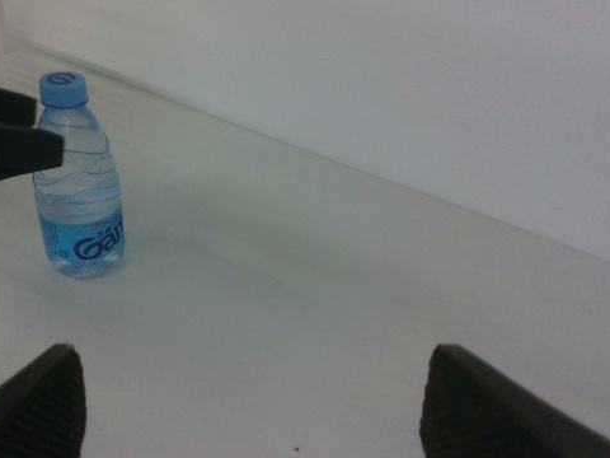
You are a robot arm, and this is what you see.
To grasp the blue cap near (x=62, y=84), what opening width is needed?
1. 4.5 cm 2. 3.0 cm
2.

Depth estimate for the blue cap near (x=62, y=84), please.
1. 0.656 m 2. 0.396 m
2.

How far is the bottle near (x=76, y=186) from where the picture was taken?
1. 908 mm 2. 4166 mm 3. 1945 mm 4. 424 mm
4.

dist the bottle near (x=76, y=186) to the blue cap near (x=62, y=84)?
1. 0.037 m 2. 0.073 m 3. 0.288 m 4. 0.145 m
2.

